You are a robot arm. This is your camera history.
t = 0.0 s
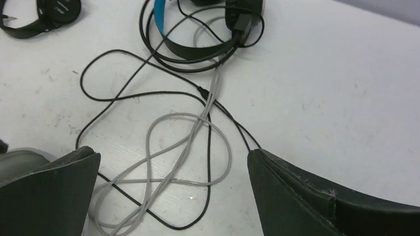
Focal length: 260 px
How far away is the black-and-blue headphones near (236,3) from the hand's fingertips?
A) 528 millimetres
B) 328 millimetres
B
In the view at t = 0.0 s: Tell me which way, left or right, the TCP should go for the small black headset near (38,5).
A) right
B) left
B
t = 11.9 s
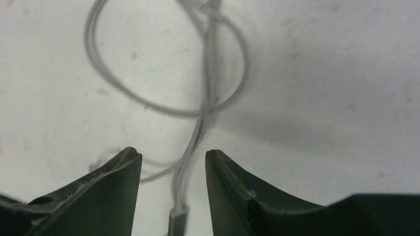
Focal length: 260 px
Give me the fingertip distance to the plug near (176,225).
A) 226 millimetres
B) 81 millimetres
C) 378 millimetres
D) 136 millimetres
D
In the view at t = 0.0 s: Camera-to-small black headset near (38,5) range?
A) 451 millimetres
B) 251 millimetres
A
